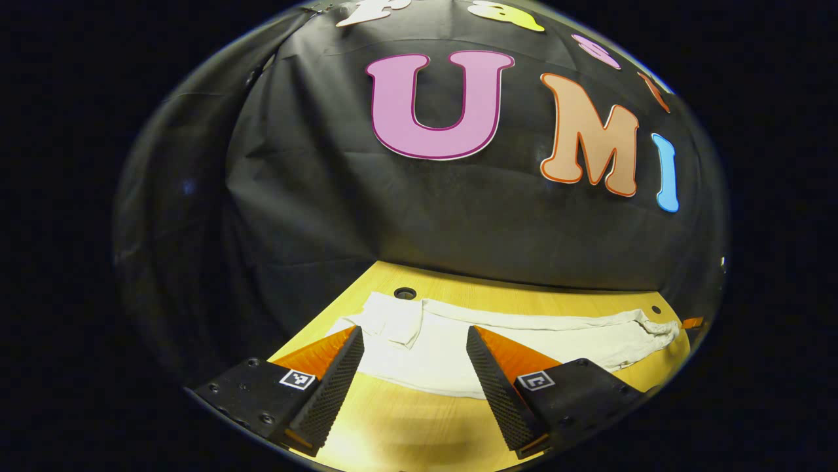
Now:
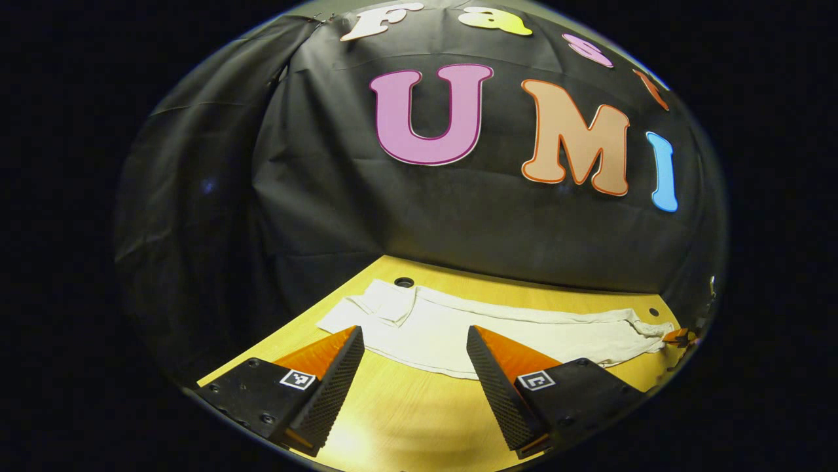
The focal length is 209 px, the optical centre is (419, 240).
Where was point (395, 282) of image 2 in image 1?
[395, 293]
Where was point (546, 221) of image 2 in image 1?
[560, 223]
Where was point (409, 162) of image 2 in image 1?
[411, 156]
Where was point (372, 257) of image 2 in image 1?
[365, 264]
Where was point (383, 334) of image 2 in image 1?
[389, 354]
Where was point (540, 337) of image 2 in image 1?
[558, 345]
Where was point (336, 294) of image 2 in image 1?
[330, 310]
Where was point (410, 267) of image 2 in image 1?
[409, 275]
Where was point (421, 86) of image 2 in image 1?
[428, 72]
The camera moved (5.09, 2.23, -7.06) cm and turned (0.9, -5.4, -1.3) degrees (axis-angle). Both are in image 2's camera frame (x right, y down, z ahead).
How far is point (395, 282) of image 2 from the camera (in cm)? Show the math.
Match in image 1: (395, 293)
Lens distortion: too large to triangulate
Depth ≈ 54.7 cm
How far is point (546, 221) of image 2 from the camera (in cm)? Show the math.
Match in image 1: (560, 223)
Lens distortion: too large to triangulate
Depth ≈ 44.3 cm
